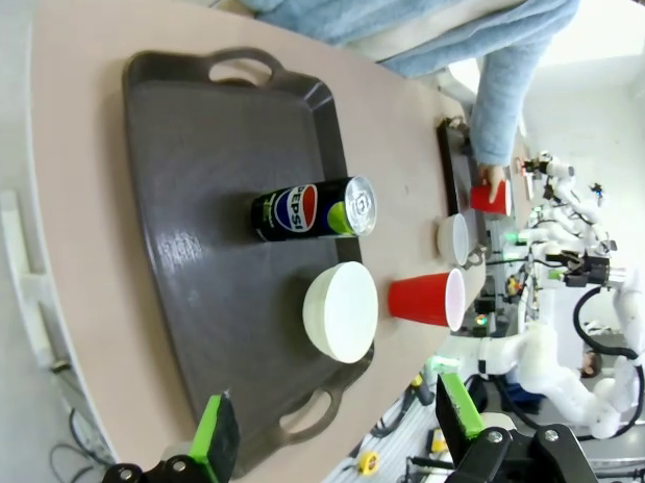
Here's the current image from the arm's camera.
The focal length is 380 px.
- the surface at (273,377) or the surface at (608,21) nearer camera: The surface at (273,377)
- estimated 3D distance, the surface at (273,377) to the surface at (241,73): 12.8in
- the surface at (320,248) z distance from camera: 18.1in
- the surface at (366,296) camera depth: 17.3in
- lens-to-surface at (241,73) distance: 14.5in
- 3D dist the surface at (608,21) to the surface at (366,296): 163.7in
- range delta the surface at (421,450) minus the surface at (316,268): 24.4in
